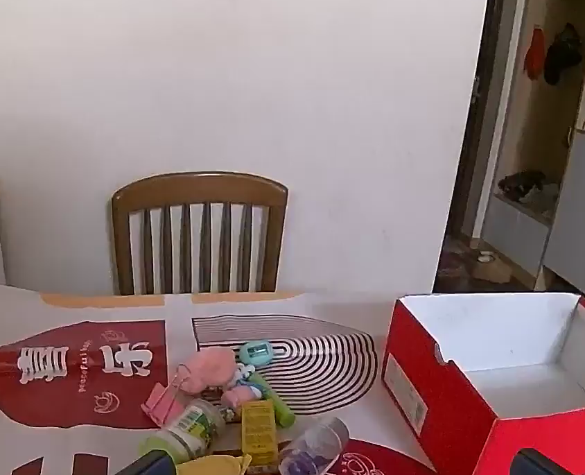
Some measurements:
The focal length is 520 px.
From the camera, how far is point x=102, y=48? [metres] Around 1.15 metres.
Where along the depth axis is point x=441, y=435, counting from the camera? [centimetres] Around 44 centimetres.
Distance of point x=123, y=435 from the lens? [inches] Around 18 inches.
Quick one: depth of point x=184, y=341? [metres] Around 0.61 metres.
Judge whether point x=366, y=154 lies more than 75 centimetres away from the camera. Yes.
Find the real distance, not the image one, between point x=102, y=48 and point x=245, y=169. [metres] Around 0.49 metres.
